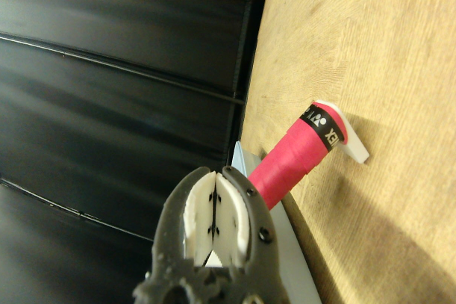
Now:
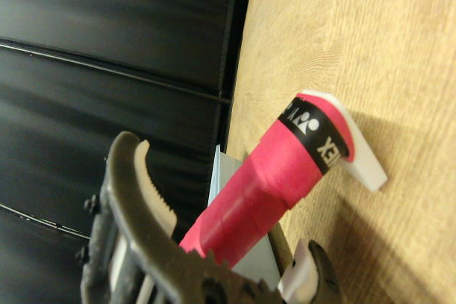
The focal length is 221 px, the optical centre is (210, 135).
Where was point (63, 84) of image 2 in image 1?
[89, 82]
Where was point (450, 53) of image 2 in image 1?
[407, 82]
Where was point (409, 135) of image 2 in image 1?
[383, 129]
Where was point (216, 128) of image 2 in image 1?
[230, 127]
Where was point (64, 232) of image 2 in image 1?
[86, 219]
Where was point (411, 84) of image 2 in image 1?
[386, 98]
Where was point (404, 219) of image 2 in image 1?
[378, 179]
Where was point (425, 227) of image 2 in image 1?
[389, 181]
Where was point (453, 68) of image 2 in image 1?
[408, 90]
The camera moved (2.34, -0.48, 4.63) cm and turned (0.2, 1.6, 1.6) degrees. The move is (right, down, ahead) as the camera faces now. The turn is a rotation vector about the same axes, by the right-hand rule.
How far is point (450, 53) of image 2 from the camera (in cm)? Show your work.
Same point in image 1: (407, 82)
Lens distortion: too large to triangulate
Depth by eye ≈ 5.5 cm
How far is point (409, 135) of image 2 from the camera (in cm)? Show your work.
Same point in image 1: (383, 129)
Lens distortion: small
Without the rotation = (383, 129) rotated by (-0.2, -1.6, -1.6) degrees = (373, 125)
Disparity in x = 373 - 409 = -36 px
Pixels from centre = 373 - 210 = 163 px
Depth = (focal length * move right - pixels from centre * move ahead) / disparity = (221 * 2.34 - 163 * 4.63) / (-36) = (517.14 - 754.69) / (-36) = -237.55 / (-36) = 6.6 cm
